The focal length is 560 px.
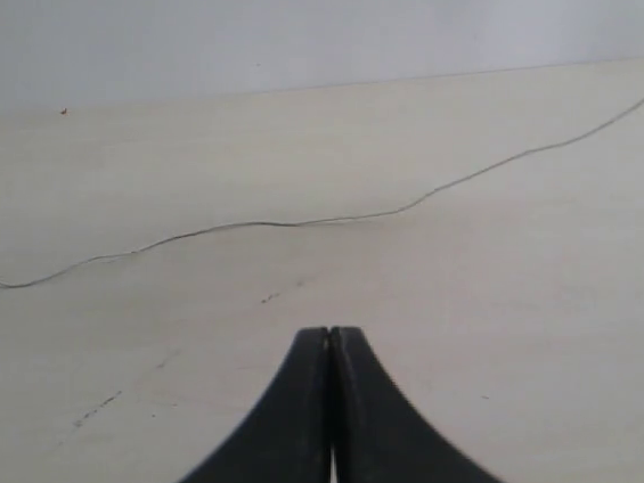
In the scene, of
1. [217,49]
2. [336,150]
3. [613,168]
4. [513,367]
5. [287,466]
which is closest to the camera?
[287,466]

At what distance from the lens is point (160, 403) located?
1.064ft

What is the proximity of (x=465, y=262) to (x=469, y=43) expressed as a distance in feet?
1.16

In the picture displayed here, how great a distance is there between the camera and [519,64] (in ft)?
2.17

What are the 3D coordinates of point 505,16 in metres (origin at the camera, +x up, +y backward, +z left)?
(0.254, -0.628, -0.207)

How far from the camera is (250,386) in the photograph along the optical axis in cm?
32.9

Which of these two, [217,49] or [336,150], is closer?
[336,150]

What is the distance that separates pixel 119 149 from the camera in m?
0.57

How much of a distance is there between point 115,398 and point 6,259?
0.18 metres

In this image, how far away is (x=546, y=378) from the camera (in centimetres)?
31.8

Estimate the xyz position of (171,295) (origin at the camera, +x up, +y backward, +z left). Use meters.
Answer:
(-0.038, -0.393, 0.105)

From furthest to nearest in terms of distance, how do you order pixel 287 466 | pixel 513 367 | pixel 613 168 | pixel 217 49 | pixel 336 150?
pixel 217 49, pixel 336 150, pixel 613 168, pixel 513 367, pixel 287 466

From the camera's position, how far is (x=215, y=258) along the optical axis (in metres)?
0.42

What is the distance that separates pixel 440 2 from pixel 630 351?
435 mm

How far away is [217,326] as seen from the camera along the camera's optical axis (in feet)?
1.21

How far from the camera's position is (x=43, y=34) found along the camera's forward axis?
0.60 metres

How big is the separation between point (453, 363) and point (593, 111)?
368mm

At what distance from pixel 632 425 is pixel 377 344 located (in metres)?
0.14

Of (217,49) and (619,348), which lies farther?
(217,49)

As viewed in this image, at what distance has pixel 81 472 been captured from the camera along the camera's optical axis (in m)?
0.29

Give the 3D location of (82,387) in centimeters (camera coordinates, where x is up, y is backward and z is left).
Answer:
(-8.6, -33.7, 14.1)

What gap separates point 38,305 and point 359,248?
9.02 inches
